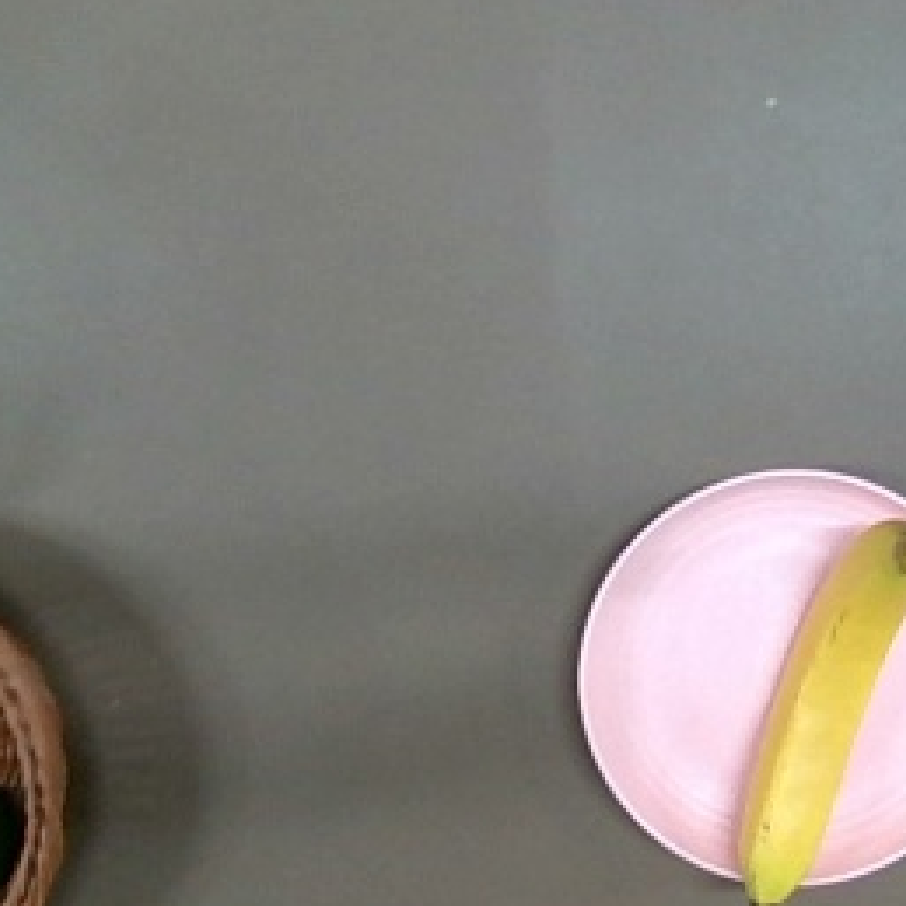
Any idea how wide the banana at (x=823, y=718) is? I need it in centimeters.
4.2 centimetres

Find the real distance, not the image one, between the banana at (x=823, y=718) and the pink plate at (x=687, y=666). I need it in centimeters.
7.3 centimetres

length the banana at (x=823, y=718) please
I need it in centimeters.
18.2 centimetres

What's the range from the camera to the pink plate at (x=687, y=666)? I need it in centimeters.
64.3 centimetres

